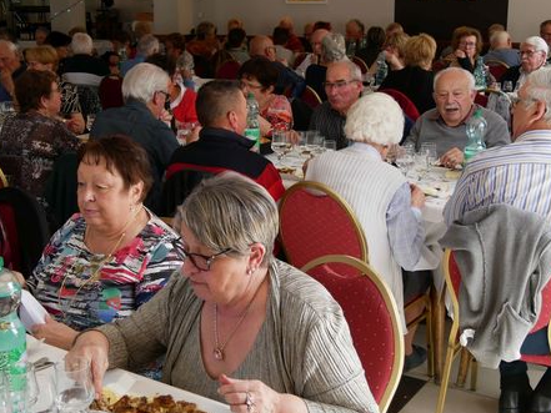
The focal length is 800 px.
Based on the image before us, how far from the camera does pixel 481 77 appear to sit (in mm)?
7613

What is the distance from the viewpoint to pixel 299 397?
1797 mm

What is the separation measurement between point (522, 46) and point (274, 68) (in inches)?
109

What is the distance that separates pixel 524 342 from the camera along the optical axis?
9.90 ft

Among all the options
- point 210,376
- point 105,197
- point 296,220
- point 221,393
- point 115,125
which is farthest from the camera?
point 115,125

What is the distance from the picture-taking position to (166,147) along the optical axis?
445cm

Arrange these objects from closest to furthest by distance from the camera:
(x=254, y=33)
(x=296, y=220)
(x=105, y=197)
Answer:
1. (x=105, y=197)
2. (x=296, y=220)
3. (x=254, y=33)

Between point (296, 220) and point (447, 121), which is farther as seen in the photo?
point (447, 121)

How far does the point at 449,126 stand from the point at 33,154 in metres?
2.43

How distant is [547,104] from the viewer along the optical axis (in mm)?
3108

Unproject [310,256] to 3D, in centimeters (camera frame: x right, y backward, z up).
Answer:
(15, -337, -21)

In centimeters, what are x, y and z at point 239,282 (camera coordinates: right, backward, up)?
(-9, -189, -18)

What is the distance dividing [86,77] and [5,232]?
5.37 meters

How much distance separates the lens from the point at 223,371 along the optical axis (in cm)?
200

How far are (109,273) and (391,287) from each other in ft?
4.46

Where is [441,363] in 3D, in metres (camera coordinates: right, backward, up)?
(0.79, -3.84, -0.75)

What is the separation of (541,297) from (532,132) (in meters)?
0.65

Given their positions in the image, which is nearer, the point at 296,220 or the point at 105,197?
the point at 105,197

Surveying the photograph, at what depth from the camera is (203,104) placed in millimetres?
3882

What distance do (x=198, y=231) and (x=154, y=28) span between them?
12.5 metres

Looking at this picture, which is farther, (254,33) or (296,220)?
(254,33)

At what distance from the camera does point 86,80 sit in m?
8.15

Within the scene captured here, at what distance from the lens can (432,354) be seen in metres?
3.75
